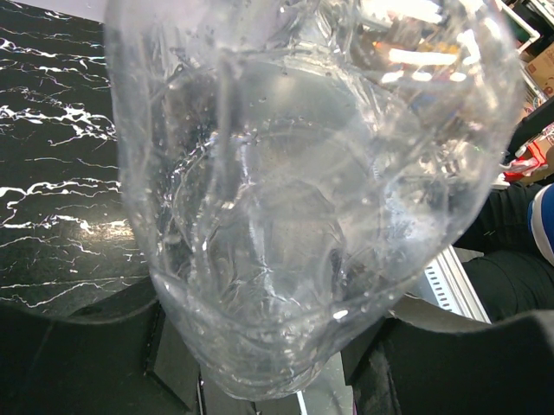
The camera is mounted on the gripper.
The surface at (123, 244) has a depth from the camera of 45.0 cm.
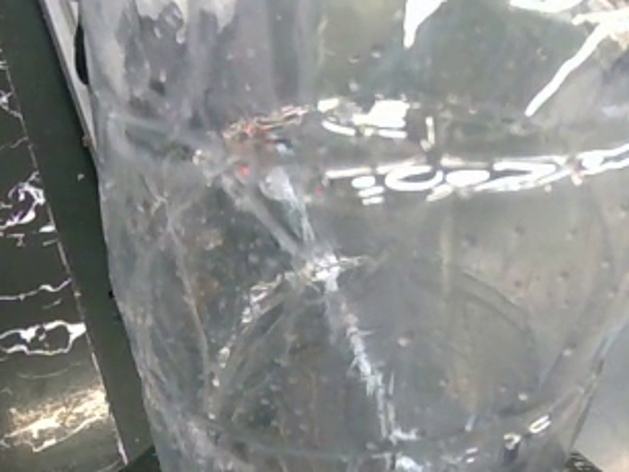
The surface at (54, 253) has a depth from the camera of 56.7 cm.
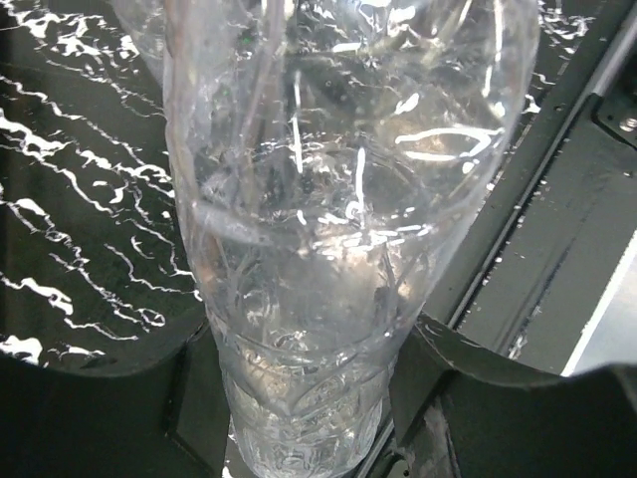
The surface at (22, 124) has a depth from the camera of 36.2 cm.
